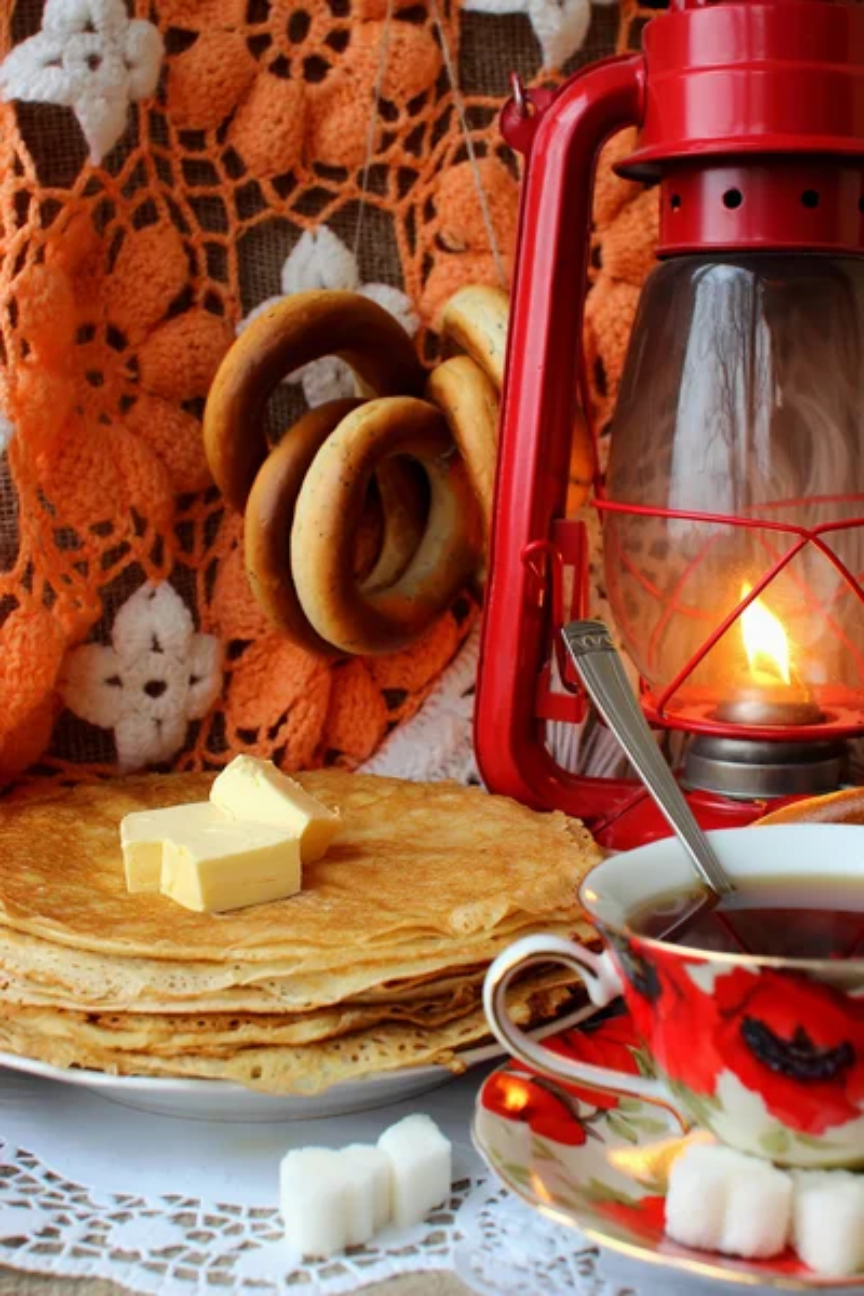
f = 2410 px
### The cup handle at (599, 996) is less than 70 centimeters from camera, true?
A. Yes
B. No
A

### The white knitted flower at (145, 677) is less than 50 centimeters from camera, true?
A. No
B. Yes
A

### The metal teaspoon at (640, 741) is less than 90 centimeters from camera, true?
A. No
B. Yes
B

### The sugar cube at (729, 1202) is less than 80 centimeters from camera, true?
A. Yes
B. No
A

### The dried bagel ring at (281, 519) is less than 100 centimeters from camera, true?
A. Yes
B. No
A

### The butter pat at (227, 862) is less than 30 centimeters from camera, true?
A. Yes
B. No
B

